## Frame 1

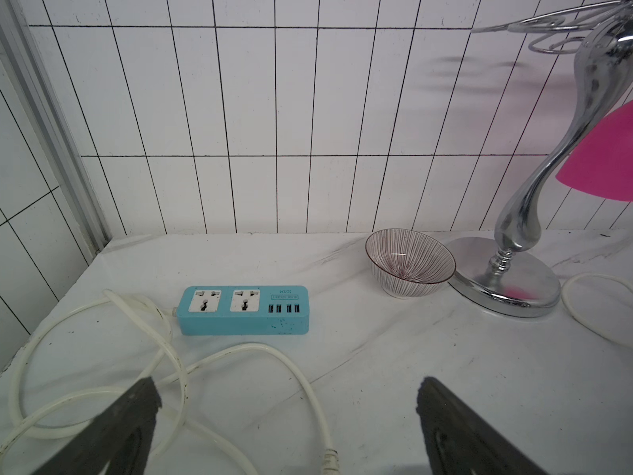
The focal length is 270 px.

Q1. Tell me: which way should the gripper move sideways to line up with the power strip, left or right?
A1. left

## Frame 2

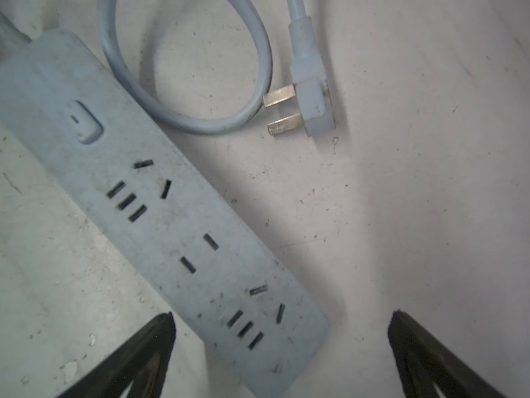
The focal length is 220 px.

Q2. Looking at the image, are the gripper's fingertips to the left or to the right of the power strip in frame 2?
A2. right

